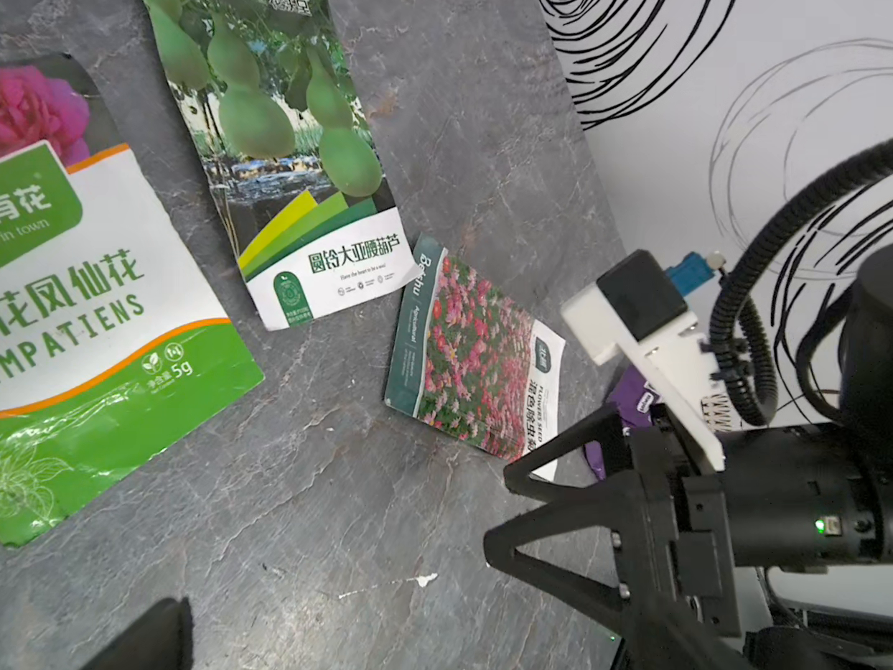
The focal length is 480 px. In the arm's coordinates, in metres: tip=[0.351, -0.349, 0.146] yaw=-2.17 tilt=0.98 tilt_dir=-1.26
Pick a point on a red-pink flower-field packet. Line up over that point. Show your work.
Red-pink flower-field packet: at (474, 358)
Spot straight below the gripper: (177, 540)
Error right in the picture ~ 0.184 m
Error up in the picture ~ 0.094 m
Picture right, in the arm's axes = (cos(yaw), sin(yaw)) = (cos(-2.17), sin(-2.17)) = (-0.564, -0.826)
Picture up, in the arm's axes = (-sin(yaw), cos(yaw)) = (0.826, -0.564)
Move = error right * picture right + error up * picture up = 0.184 * (-0.564, -0.826) + 0.094 * (0.826, -0.564) = (-0.026, -0.205) m
Goal = tip + move = (0.351, -0.349) + (-0.026, -0.205) = (0.325, -0.554) m
Distance to move = sqrt((-0.026)**2 + (-0.205)**2) = 0.207 m
Lined up already (within 0.02 m)? 0.207 >= 0.02, so no
